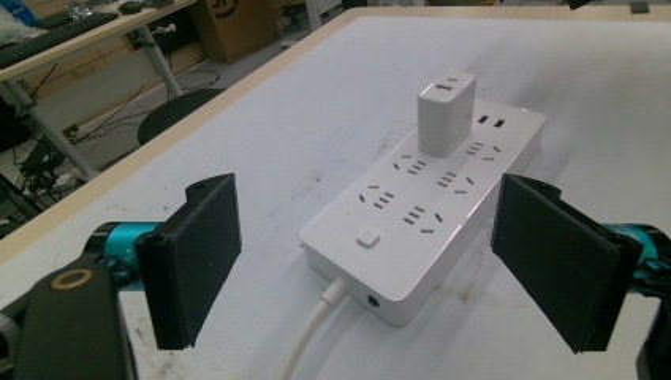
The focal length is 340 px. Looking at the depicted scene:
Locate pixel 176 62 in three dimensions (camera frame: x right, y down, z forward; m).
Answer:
(-1.544, -1.240, 3.336)

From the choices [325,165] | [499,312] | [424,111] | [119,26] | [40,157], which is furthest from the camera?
[40,157]

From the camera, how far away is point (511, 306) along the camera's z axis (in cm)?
19.9

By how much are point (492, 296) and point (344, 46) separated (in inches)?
20.33

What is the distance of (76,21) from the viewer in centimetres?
149.4

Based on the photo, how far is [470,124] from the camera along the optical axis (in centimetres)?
28.3

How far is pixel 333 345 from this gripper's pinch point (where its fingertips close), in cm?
12.2

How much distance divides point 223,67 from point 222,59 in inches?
4.75

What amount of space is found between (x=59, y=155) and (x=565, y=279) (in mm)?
2705

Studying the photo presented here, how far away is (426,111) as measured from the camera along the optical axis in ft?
0.831

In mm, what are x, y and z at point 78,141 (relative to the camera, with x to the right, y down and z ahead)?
(-1885, -350, 2503)

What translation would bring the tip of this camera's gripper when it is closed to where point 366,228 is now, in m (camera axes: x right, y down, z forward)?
(0.010, 0.019, 0.111)

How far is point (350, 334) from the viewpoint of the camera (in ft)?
0.665

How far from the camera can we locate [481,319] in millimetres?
196

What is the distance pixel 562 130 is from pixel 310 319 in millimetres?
289

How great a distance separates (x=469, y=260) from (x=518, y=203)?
5.86 inches

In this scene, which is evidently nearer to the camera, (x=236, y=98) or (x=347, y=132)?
(x=347, y=132)

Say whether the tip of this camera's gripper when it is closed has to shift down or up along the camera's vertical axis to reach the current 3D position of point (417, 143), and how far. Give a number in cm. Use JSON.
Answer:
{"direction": "up", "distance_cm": 4.6}

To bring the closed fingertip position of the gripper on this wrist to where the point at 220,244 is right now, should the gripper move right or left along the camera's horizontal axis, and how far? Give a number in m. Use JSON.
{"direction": "left", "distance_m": 0.041}

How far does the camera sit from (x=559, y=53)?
0.443 metres

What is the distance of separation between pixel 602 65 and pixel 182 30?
3.653m

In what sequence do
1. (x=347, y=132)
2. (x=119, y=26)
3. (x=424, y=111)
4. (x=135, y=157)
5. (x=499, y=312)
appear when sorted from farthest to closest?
(x=119, y=26) → (x=135, y=157) → (x=347, y=132) → (x=424, y=111) → (x=499, y=312)

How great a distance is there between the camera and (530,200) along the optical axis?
0.086 meters

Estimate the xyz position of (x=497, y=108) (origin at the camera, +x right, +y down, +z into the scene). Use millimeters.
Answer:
(151, -75, 316)

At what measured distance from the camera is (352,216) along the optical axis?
0.775ft

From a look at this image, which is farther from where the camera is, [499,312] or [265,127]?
[265,127]

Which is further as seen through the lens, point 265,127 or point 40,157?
point 40,157
